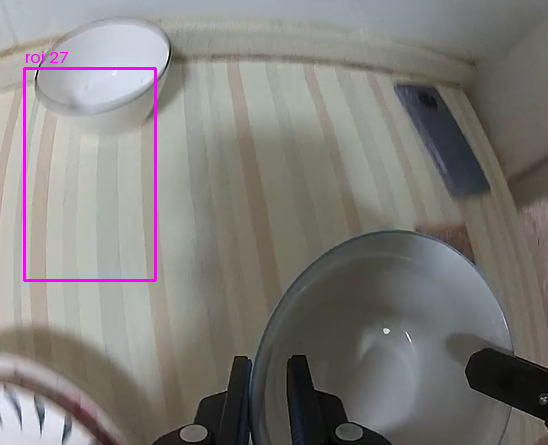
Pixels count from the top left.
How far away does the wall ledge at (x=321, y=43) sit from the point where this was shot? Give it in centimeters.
Roughly 33.5 cm.

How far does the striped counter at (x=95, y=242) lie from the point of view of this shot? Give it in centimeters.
Roughly 23.5 cm.

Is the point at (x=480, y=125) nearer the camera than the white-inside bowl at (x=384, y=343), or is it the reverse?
The white-inside bowl at (x=384, y=343).

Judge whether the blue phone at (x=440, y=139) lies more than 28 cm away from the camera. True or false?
True.

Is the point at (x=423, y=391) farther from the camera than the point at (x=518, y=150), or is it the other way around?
The point at (x=518, y=150).

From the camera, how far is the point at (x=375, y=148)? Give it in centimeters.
Roughly 33.1 cm.

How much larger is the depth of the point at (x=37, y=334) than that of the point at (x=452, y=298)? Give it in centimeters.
Roughly 6.2 cm.

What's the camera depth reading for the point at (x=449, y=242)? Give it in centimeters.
Roughly 31.6 cm.

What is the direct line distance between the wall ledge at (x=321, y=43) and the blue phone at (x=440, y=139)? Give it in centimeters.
Roughly 16.8 cm.

